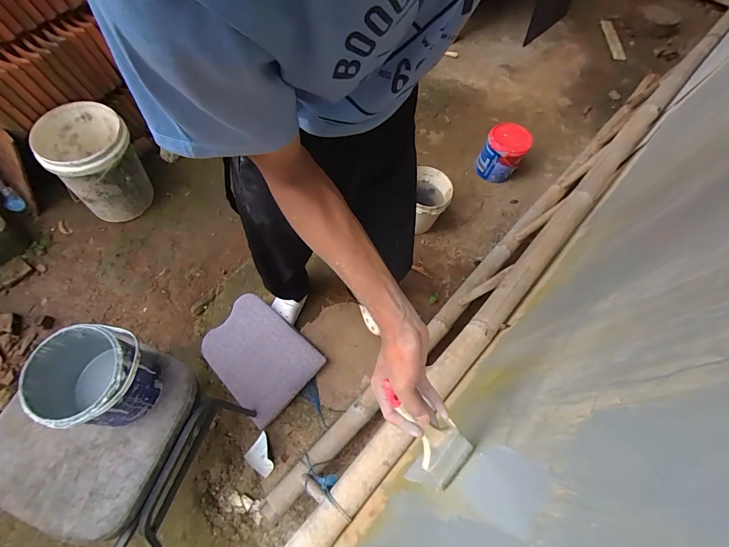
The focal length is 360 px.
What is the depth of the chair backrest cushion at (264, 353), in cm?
123.4
